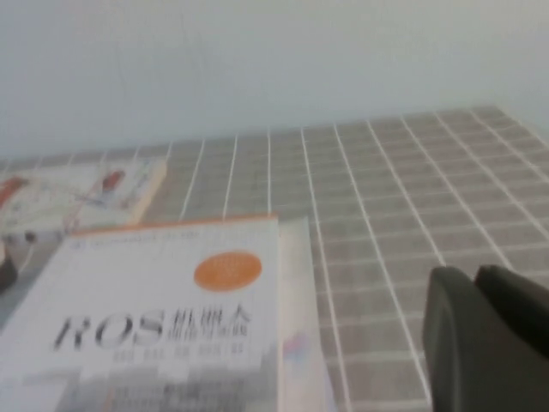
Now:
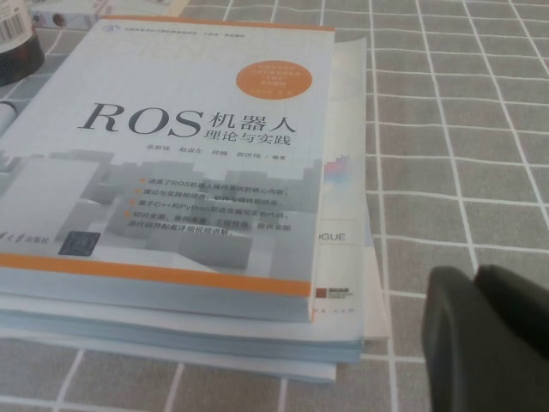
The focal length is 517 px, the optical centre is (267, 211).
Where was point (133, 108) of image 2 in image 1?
[99, 316]
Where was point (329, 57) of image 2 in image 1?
[275, 241]
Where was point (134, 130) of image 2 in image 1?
[100, 339]
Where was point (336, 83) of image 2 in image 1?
[286, 261]
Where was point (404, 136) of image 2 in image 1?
[355, 301]
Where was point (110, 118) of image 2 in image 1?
[77, 331]
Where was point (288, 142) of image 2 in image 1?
[245, 331]
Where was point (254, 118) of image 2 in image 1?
[212, 312]
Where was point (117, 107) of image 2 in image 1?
[85, 318]
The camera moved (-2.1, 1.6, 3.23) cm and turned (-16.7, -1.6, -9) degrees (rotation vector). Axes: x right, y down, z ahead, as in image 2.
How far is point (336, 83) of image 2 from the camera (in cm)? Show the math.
Same point in image 1: (286, 261)
Lens distortion: small
Corrected for the turn = (286, 261) rotated by (16.7, 1.6, 9) degrees = (305, 113)
Parallax in x = 305 - 336 = -31 px
Pixels from centre = 305 - 267 = 38 px
Depth = (focal length * move right - pixels from centre * move ahead) / parallax = (517 * (-2.1) - 38 * 3.23) / (-31) = (-1085.7 - 122.74) / (-31) = -1208.44 / (-31) = 39.0 cm
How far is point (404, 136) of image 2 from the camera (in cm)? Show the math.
Same point in image 1: (355, 301)
Lens distortion: small
Corrected for the turn = (355, 301) rotated by (16.7, 1.6, 9) degrees = (366, 164)
Parallax in x = 366 - 404 = -38 px
Pixels from centre = 366 - 267 = 99 px
Depth = (focal length * move right - pixels from centre * move ahead) / parallax = (517 * (-2.1) - 99 * 3.23) / (-38) = (-1085.7 - 319.77) / (-38) = -1405.47 / (-38) = 37.0 cm
